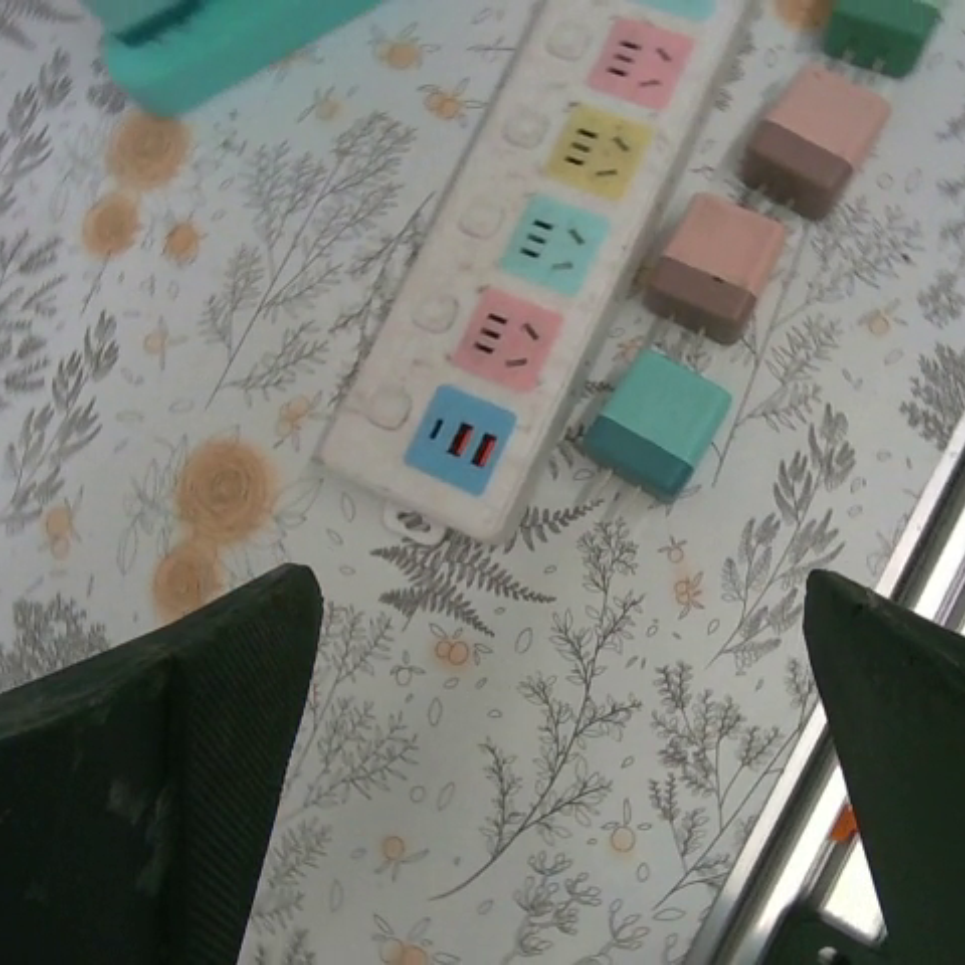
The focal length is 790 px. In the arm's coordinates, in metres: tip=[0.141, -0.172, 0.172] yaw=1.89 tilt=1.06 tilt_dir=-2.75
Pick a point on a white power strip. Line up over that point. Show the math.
White power strip: pixel (519, 280)
Going straight down, the gripper lands at: (613, 608)
Offset right in the picture ≈ -0.033 m
Offset up in the picture ≈ 0.124 m
Picture right, in the arm's axes = (cos(yaw), sin(yaw)) = (cos(1.89), sin(1.89)) = (-0.314, 0.949)
Picture up, in the arm's axes = (-sin(yaw), cos(yaw)) = (-0.949, -0.314)
Move = offset right × picture right + offset up × picture up = -0.033 × (-0.314, 0.949) + 0.124 × (-0.949, -0.314) = (-0.107, -0.070) m
Target = tip + move = (0.141, -0.172) + (-0.107, -0.070) = (0.034, -0.242) m
Length of the move = √((-0.107)² + (-0.070)²) = 0.128 m
Lined up before the move (within 0.02 m)? 0.128 ≥ 0.02, so no
